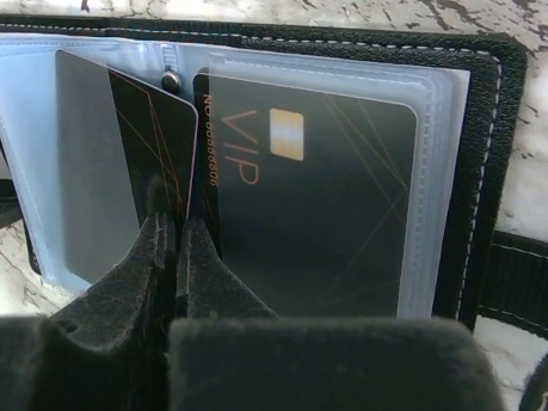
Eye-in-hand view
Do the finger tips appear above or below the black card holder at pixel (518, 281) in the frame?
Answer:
Above.
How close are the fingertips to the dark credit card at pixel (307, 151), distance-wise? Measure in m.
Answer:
0.046
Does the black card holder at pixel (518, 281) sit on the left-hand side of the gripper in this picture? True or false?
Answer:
False.
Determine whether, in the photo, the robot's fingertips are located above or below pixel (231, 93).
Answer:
Below.
